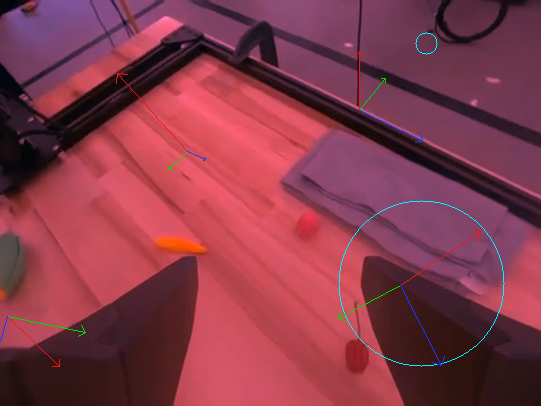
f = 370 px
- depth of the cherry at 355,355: 34.2 cm
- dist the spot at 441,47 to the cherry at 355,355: 194.7 cm
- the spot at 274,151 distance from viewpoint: 50.7 cm
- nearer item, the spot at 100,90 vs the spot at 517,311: the spot at 517,311
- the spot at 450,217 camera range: 40.0 cm
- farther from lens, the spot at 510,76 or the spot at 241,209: the spot at 510,76
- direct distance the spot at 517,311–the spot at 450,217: 10.6 cm
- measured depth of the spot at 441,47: 187.1 cm
